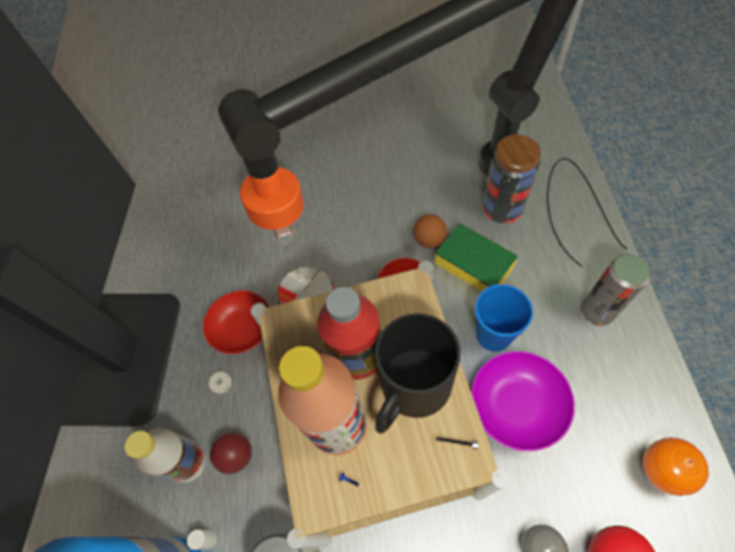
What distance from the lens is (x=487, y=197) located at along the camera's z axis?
2.682 feet

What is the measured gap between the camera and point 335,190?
91.1 cm

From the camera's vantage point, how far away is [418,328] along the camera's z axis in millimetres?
496

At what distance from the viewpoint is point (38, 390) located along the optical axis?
0.608 metres

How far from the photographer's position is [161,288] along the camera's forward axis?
32.94 inches

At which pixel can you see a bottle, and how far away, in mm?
(166, 454), 591 mm

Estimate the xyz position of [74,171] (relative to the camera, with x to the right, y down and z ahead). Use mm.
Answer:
(-403, -143, 689)

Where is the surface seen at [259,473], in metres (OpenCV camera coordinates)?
(-0.152, 0.278, 0.675)

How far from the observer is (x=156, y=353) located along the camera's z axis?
0.767 m

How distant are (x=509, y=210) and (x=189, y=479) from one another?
0.636 metres

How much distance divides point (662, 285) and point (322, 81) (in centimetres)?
144.7

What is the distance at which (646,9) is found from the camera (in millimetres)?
2235

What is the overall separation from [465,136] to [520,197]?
0.756 feet

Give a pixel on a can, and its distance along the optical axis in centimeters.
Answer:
(615, 289), 64.5 centimeters

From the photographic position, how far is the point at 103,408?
2.395ft

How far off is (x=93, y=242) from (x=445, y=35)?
0.562m
